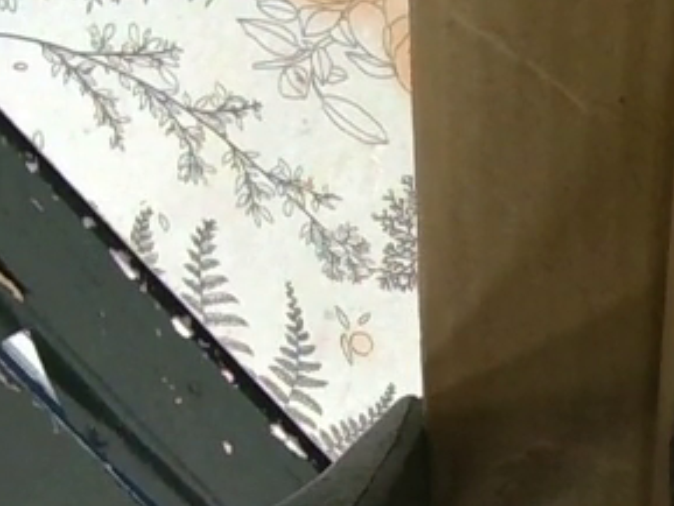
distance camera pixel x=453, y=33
107 mm.
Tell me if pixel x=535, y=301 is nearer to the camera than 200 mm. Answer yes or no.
Yes.
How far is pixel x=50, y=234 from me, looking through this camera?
331 mm.
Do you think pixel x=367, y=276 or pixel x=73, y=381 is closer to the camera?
Pixel x=367, y=276.
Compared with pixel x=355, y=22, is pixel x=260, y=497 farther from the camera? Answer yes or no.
Yes.
